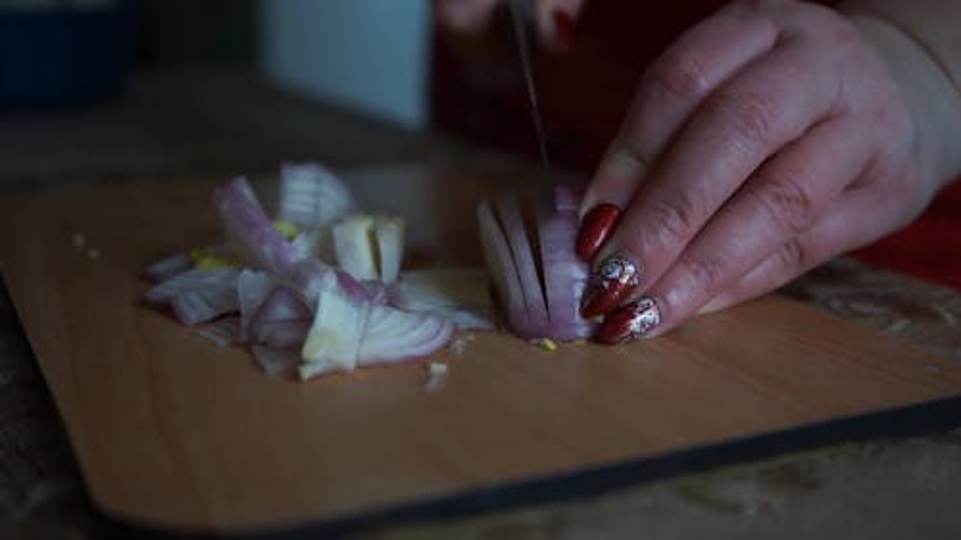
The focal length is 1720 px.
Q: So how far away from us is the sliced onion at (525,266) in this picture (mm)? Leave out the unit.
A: 485
